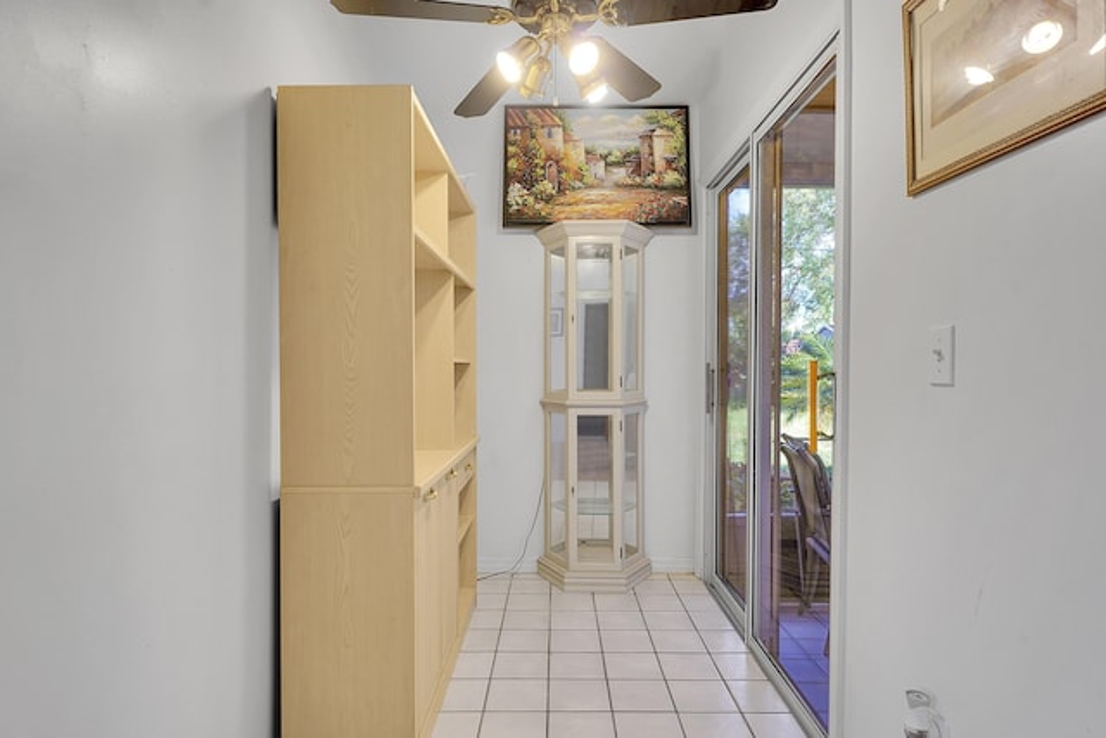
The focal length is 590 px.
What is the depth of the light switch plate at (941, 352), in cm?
114.6
